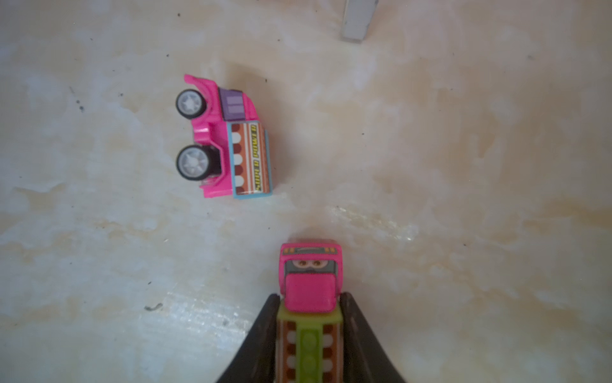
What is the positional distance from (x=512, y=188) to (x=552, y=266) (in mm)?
42

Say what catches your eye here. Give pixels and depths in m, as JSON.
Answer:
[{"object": "table", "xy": [463, 166], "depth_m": 0.113}, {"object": "pink-and-green truck", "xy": [309, 265], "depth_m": 0.085}]

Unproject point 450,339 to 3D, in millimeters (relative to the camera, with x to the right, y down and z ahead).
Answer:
(73, 74, 110)

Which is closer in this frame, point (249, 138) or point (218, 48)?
point (249, 138)

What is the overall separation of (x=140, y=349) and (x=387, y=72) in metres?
0.187

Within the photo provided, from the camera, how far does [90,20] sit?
117 mm

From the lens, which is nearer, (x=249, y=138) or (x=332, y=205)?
(x=249, y=138)

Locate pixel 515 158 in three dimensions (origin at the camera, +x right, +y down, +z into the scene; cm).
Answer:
(11.0, -1.3, 11.3)

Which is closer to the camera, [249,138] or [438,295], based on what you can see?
[249,138]

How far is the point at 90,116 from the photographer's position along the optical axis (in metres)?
0.115

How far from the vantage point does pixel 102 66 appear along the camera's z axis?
116mm

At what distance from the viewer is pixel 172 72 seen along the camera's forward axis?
116 millimetres

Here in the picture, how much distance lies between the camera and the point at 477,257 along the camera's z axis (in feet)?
0.364

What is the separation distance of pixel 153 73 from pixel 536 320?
0.235 m

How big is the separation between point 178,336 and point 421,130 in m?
0.162

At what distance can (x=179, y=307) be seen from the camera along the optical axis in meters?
0.111

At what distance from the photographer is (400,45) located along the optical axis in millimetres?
116

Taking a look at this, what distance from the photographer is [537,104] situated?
0.114m
